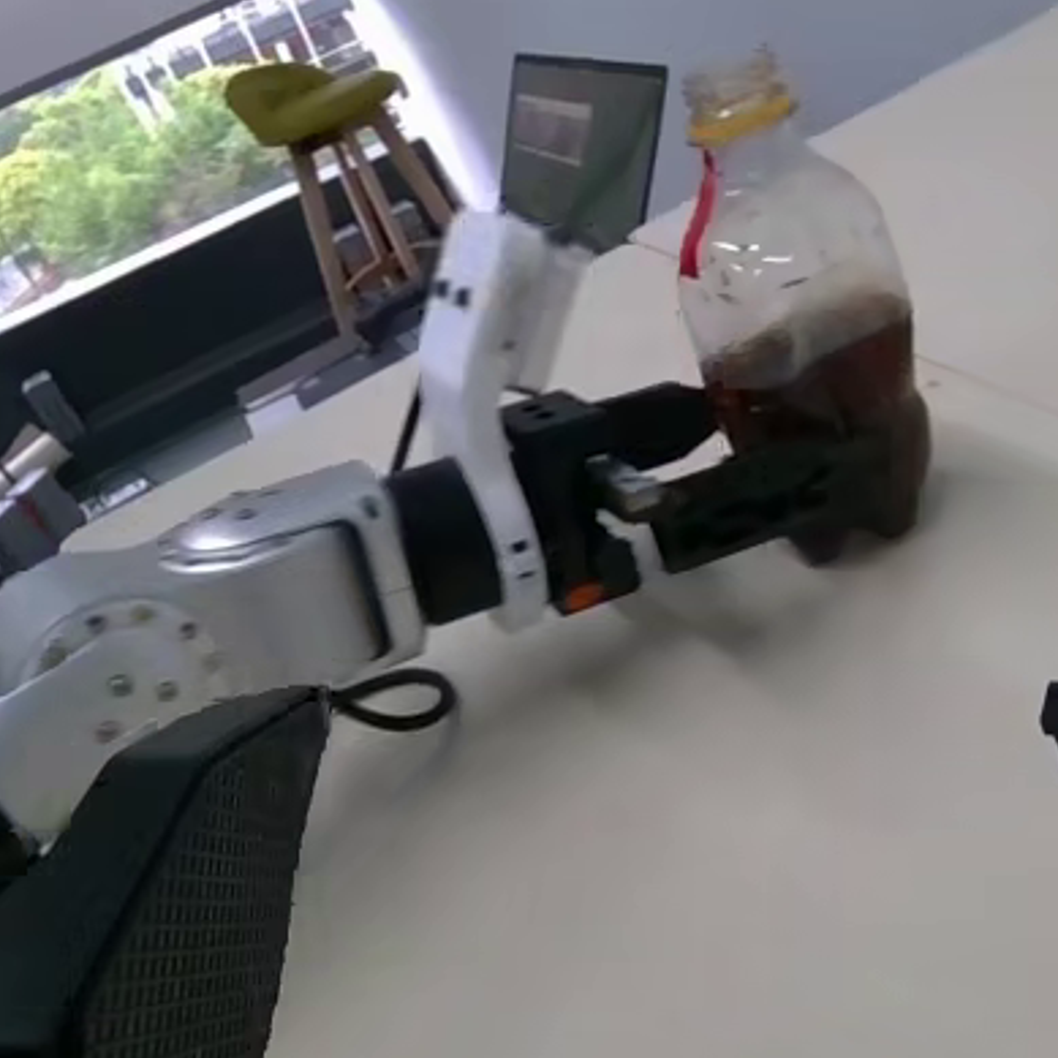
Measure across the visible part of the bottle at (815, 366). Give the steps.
Actual span ≈ 14.2 cm
Opposite edges: (725, 70), (865, 528)
Apparent span = √((865 − 725)² + (528 − 70)²) = 479 px
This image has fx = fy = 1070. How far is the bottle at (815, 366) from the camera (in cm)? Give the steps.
Distance from the camera = focal length × actual span / apparent span = 1070 × 14.2 / 479 = 31.7 cm
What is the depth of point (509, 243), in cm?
27.7
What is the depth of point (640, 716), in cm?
33.8
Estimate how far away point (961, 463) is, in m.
0.375
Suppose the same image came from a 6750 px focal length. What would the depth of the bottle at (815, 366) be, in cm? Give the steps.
Distance from the camera = focal length × actual span / apparent span = 6750 × 14.2 / 479 = 200.1 cm
